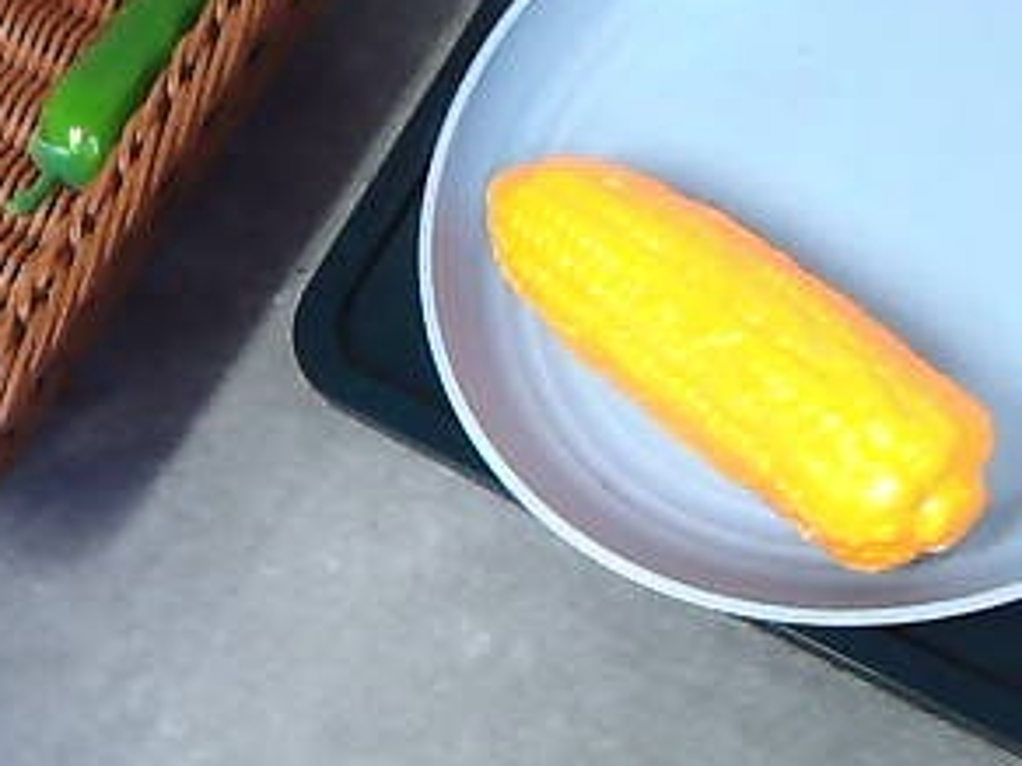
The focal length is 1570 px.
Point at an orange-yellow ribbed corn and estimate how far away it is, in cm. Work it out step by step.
Location: (740, 348)
Edge pixels: (516, 169), (967, 530)
Size in the image = √((967 − 516)² + (530 − 169)²) = 578 px
Physical size ≈ 13.2 cm
Depth = focal length × physical size / size in the image = 1570 × 13.2 / 578 = 35.9 cm
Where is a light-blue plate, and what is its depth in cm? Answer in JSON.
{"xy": [981, 50], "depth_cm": 37.4}
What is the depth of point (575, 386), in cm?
37.8
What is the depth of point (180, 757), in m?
0.40
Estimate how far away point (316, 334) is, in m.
0.42
